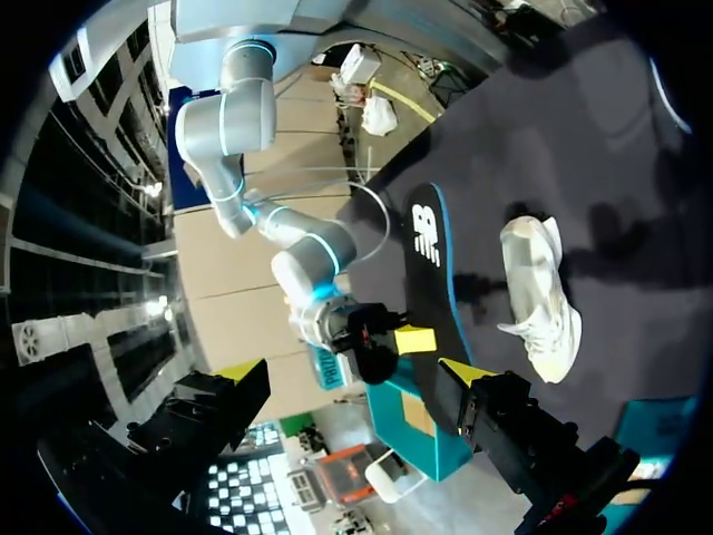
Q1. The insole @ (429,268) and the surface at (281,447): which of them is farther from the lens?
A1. the surface at (281,447)

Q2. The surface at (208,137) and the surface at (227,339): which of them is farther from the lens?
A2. the surface at (227,339)

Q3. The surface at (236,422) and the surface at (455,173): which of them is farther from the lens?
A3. the surface at (455,173)

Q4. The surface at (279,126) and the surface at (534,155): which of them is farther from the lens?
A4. the surface at (279,126)

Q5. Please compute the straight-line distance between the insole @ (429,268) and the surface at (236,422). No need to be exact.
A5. 19 centimetres

